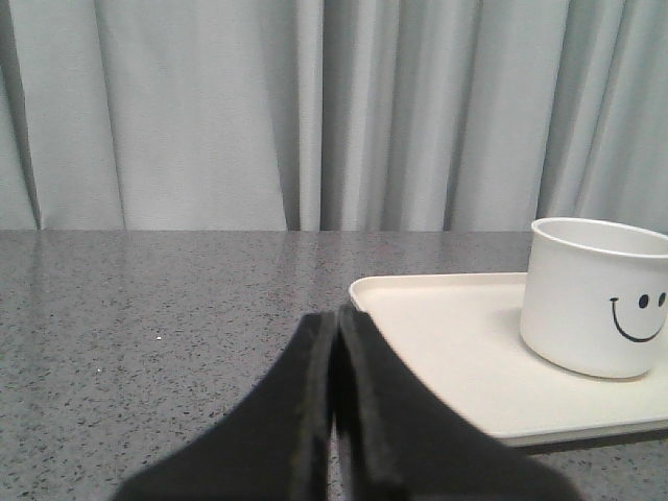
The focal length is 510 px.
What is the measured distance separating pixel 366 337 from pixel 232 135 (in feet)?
1.738

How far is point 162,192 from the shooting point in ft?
1.985

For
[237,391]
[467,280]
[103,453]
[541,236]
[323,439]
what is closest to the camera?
[323,439]

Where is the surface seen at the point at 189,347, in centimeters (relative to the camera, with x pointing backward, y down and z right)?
(-34.8, 8.1, -9.8)

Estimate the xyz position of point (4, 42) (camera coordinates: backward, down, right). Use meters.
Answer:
(-0.527, -0.190, -0.338)

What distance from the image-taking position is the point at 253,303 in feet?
1.387

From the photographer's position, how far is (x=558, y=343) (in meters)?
0.338

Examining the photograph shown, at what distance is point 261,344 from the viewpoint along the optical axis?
0.356 metres

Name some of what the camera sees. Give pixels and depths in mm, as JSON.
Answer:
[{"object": "plate", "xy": [450, 343], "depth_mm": 369}, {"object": "mug", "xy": [595, 297], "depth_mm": 317}]

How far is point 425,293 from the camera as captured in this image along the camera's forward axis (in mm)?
457

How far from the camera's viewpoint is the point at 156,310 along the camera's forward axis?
15.76 inches

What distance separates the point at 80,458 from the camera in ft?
0.792

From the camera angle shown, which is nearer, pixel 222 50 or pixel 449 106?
pixel 222 50

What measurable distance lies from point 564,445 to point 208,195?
1.527ft

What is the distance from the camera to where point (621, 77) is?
68.8 cm

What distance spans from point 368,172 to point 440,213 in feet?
0.387

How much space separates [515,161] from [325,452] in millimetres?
671

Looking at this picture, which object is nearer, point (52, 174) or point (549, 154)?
point (52, 174)
